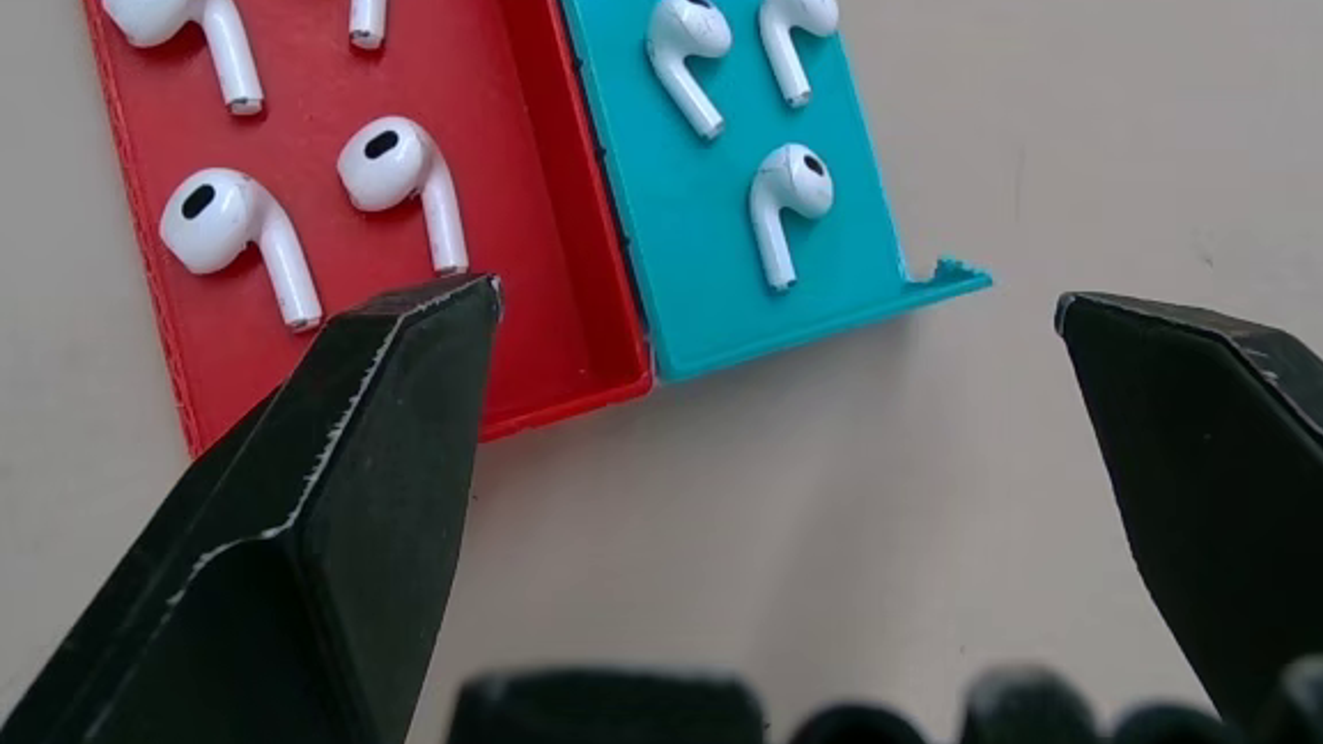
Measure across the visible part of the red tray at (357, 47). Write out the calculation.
True size ~ 7.5 cm
Edges: (108, 107), (555, 0)
Size in pixels = sqrt((555 - 108)**2 + (107 - 0)**2) = 460 px
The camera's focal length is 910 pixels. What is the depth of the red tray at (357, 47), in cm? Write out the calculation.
Distance = focal length * true size / size in pixels = 910 * 7.5 / 460 = 14.8 cm
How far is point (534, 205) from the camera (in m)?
0.17
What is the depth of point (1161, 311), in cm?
8.9
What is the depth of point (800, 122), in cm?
19.7
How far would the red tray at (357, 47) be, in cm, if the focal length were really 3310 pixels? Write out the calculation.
Distance = focal length * true size / size in pixels = 3310 * 7.5 / 460 = 54.0 cm
